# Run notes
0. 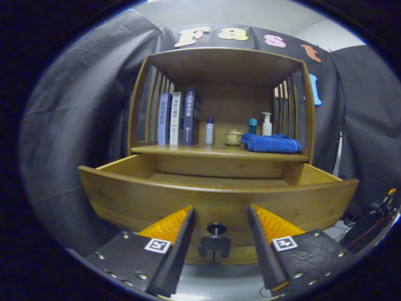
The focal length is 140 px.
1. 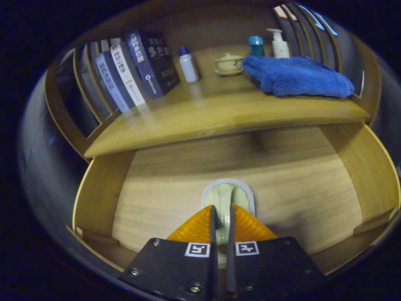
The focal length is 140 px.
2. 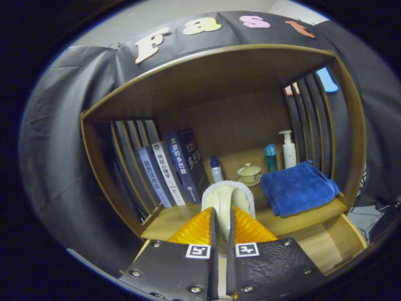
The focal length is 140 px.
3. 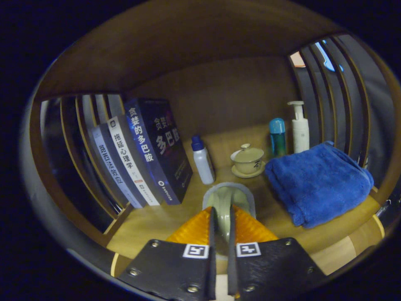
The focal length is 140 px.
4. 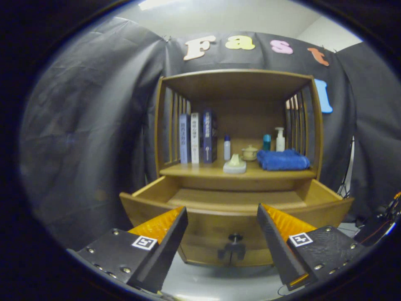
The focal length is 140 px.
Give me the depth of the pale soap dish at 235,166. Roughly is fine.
16 inches
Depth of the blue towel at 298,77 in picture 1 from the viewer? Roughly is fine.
5 inches
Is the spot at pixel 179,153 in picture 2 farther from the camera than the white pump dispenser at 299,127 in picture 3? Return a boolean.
true
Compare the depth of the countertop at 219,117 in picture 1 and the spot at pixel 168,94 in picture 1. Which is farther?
the spot at pixel 168,94 in picture 1
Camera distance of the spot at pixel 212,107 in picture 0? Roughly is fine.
26 inches
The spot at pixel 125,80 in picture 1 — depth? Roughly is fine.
11 inches
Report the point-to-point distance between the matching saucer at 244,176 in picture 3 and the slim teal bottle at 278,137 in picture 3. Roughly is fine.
5 inches
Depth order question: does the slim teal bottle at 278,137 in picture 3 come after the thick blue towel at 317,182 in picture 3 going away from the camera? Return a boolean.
true
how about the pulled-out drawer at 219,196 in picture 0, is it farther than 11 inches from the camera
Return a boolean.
false
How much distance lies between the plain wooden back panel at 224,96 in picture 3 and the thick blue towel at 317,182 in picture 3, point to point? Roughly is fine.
12 inches
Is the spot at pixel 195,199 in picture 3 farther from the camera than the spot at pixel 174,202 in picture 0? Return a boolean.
true
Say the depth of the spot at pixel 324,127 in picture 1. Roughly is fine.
8 inches
